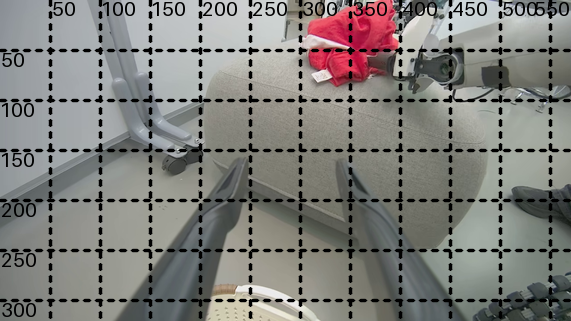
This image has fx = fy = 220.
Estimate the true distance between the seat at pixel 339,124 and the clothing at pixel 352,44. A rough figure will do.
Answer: Looks like 6 inches.
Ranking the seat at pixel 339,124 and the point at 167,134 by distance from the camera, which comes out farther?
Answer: I think the point at 167,134.
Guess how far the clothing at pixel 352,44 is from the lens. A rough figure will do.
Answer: Estimated at 16 inches.
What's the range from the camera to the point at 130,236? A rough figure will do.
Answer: Around 19 inches.
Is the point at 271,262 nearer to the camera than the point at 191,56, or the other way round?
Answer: The point at 271,262, by the look of it.
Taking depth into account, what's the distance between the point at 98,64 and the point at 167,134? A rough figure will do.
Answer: About 10 inches, straight-line.
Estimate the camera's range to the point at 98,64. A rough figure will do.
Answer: About 20 inches.
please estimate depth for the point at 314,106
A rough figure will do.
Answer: 15 inches, roughly.
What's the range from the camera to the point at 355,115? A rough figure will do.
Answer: The camera is 14 inches from the point at 355,115.
